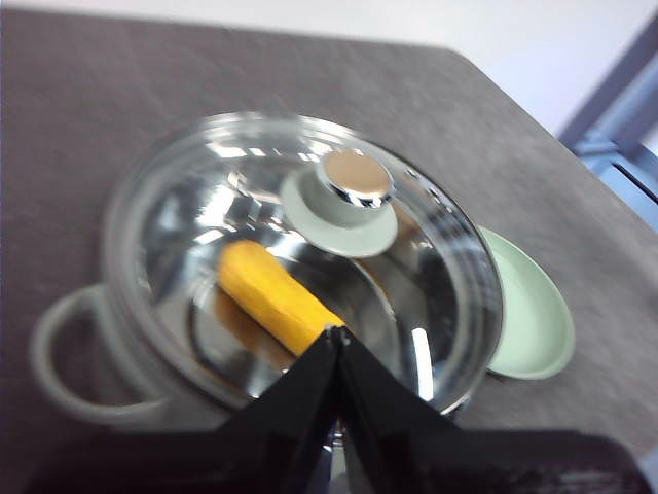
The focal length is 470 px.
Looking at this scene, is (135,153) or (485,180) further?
(485,180)

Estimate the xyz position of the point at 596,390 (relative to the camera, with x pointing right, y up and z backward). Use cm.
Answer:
(27.1, -14.9, -49.0)

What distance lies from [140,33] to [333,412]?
683 mm

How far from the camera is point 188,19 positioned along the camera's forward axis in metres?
0.722

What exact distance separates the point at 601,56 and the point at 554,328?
1177 millimetres

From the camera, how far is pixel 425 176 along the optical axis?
0.363m

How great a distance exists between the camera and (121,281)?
0.228m

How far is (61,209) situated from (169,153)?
0.173 metres

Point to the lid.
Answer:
(309, 258)

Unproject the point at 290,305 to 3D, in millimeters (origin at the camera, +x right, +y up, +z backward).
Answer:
(-31, -38, -311)

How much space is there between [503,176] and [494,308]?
0.493 metres

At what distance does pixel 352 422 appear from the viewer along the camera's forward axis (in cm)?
9.8

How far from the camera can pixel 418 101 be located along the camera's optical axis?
0.812 m

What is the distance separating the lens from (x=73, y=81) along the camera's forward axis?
0.529 metres

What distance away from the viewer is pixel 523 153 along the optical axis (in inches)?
31.99

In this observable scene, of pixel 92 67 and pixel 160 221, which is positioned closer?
pixel 160 221

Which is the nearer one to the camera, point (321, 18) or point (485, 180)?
point (485, 180)

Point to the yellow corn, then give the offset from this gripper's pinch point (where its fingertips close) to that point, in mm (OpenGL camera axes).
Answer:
[275,294], offset (-41, -5, -181)

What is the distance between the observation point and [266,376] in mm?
324
